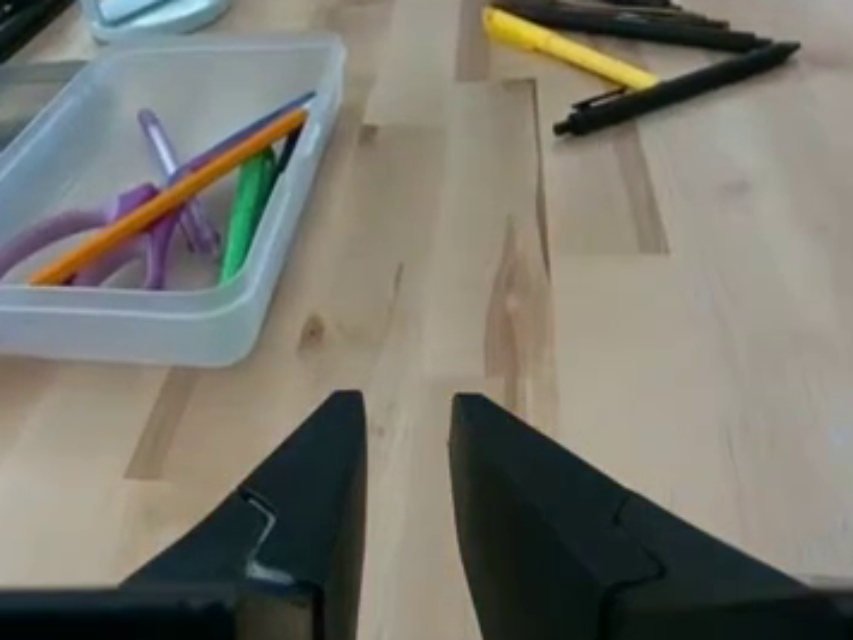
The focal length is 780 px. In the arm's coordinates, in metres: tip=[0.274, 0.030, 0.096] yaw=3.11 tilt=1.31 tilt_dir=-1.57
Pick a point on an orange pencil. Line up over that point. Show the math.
Orange pencil: pixel (140, 220)
Spot straight below the gripper: below the picture
Gap right in the picture: about -0.096 m
Gap up in the picture: about 0.186 m
Picture right, in the arm's axes = (cos(yaw), sin(yaw)) = (cos(3.11), sin(3.11)) = (-1.000, 0.032)
Picture up, in the arm's axes = (-sin(yaw), cos(yaw)) = (-0.032, -1.000)
Move = gap right * picture right + gap up * picture up = -0.096 * (-1.000, 0.032) + 0.186 * (-0.032, -1.000) = (0.090, -0.189) m
New position = tip + move = (0.274, 0.030) + (0.090, -0.189) = (0.364, -0.159) m
Length of the move = sqrt(0.090^2 + (-0.189)^2) = 0.209 m
Lined up already (within 0.02 m)? 0.209 >= 0.02, so no
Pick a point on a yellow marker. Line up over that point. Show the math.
Yellow marker: pixel (517, 32)
Spot straight below the gripper: below the picture
Gap right in the picture: about 0.084 m
Gap up in the picture: about 0.364 m
Picture right, in the arm's axes = (cos(yaw), sin(yaw)) = (cos(3.11), sin(3.11)) = (-1.000, 0.032)
Picture up, in the arm's axes = (-sin(yaw), cos(yaw)) = (-0.032, -1.000)
Move = gap right * picture right + gap up * picture up = 0.084 * (-1.000, 0.032) + 0.364 * (-0.032, -1.000) = (-0.096, -0.361) m
New position = tip + move = (0.274, 0.030) + (-0.096, -0.361) = (0.178, -0.331) m
Length of the move = sqrt((-0.096)^2 + (-0.361)^2) = 0.374 m
Lined up already (within 0.02 m)? 0.374 >= 0.02, so no
